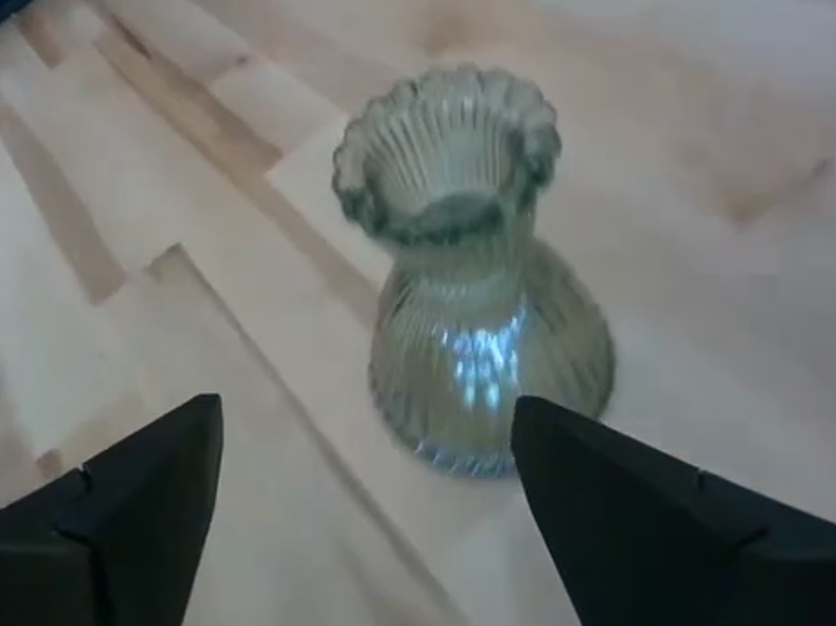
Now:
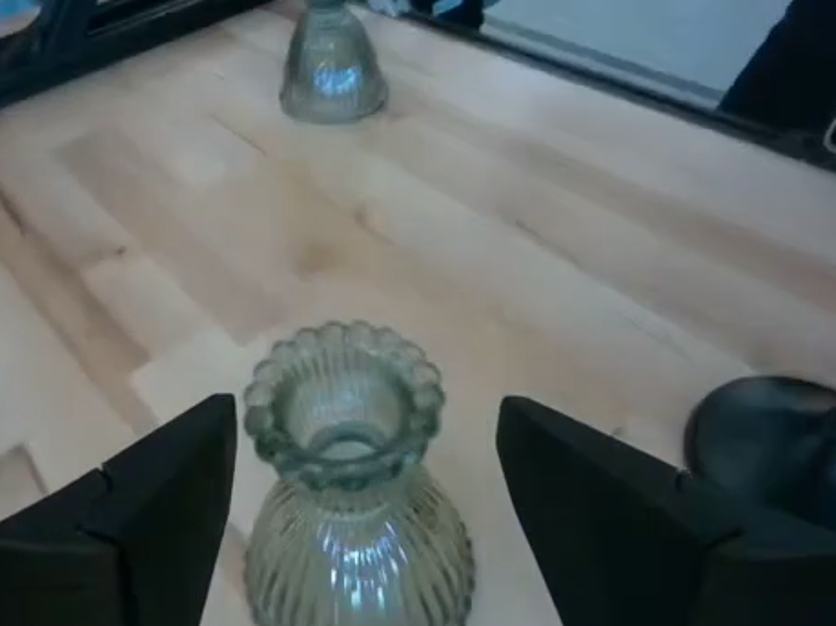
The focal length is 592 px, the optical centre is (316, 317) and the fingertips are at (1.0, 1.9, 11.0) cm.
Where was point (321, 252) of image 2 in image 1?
[453, 23]
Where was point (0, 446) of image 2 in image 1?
[159, 247]
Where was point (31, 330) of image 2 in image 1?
[170, 144]
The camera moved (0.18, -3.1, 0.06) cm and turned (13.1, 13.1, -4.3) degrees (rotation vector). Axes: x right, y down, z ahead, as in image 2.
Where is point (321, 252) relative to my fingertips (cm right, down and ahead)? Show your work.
In image 1: (453, 23)
Lens distortion: small
Without the rotation = (453, 23) rotated by (-13.1, -13.1, 4.3) degrees = (324, 188)
Parallax in y = 188 - 252 = -64 px
Pixels from centre = 188 - 317 = -129 px
Depth = (focal length * move down - pixels from centre * move ahead) / parallax = (592 * (-3.1) - (-129) * 0.06) / (-64) = (-1835.2 - (-7.74)) / (-64) = -1827.46 / (-64) = 28.6 cm
Right of the camera = (x - centre x) * depth / focal length = (321 - 316) * 28.6 / 592 = 0.2 cm
Down from the camera = (y - centre y) * depth / focal length = (252 - 317) * 28.6 / 592 = -3.1 cm
From the fingertips = (right, down, depth) - fingertips = (0.2, -3.1, 28.6) - (1.0, 1.9, 11.0) = (-0.8, -5.0, 17.6) cm
Would the fingertips close on that exact spot? no
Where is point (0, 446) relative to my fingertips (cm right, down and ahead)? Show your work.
In image 1: (159, 247)
Lens distortion: small
Without the rotation = (159, 247) rotated by (-13.1, -13.1, 4.3) degrees = (3, 365)
Parallax in y = 365 - 446 = -81 px
Pixels from centre = 365 - 317 = 48 px
Depth = (focal length * move down - pixels from centre * move ahead) / parallax = (592 * (-3.1) - 48 * 0.06) / (-81) = (-1835.2 - 2.88) / (-81) = -1838.08 / (-81) = 22.7 cm
Right of the camera = (x - centre x) * depth / focal length = (0 - 316) * 22.7 / 592 = -12.1 cm
Down from the camera = (y - centre y) * depth / focal length = (446 - 317) * 22.7 / 592 = 4.9 cm
From the fingertips = (right, down, depth) - fingertips = (-12.1, 4.9, 22.7) - (1.0, 1.9, 11.0) = (-13.1, 3.0, 11.7) cm
Would the fingertips close on that exact spot? no
